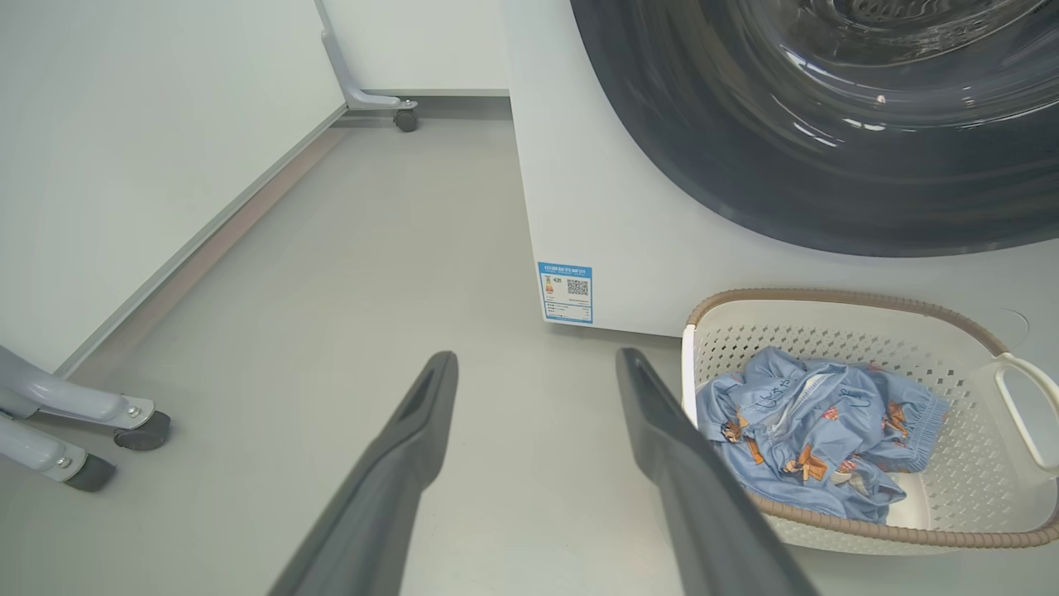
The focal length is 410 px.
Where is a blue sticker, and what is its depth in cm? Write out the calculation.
Location: (564, 278)
Opposite edges: (542, 293), (591, 293)
Size in pixels = 591 - 542 = 49 px
Actual size ≈ 5.8 cm
Depth = focal length · actual size / size in pixels = 410 · 5.8 / 49 = 48.5 cm
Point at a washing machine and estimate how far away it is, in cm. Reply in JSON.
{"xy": [778, 143], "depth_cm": 27.2}
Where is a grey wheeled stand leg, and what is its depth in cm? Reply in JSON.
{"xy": [361, 100], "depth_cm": 89.7}
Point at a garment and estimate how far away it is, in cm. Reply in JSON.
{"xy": [814, 425], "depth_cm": 33.5}
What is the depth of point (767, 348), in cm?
40.3
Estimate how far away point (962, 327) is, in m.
0.324
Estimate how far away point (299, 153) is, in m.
0.837
